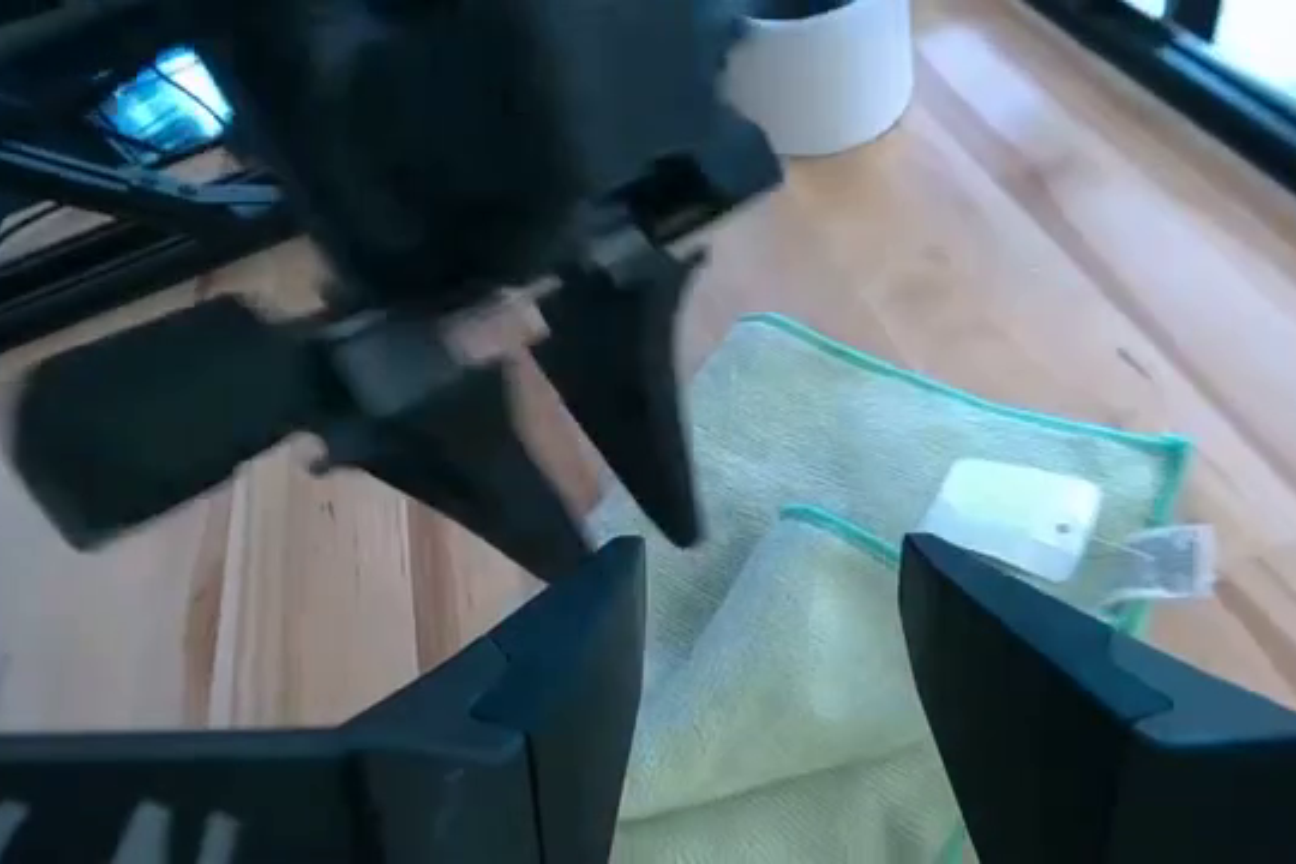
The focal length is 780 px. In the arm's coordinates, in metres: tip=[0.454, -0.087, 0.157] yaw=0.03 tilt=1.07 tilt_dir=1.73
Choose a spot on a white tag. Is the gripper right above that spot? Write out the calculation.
White tag: at (1016, 512)
Spot straight below the gripper: (863, 833)
Error right in the image ≈ 0.067 m
Error up in the image ≈ 0.100 m
Image right, in the arm's axes = (cos(yaw), sin(yaw)) = (cos(0.03), sin(0.03)) = (1.000, 0.030)
Image up, in the arm's axes = (-sin(yaw), cos(yaw)) = (-0.030, 1.000)
Move = error right × image right + error up × image up = 0.067 × (1.000, 0.030) + 0.100 × (-0.030, 1.000) = (0.064, 0.102) m
New position = tip + move = (0.454, -0.087) + (0.064, 0.102) = (0.518, 0.015) m
Distance to move = √(0.064² + 0.102²) = 0.120 m
Lined up (within 0.02 m)? 0.120 ≥ 0.02, so no
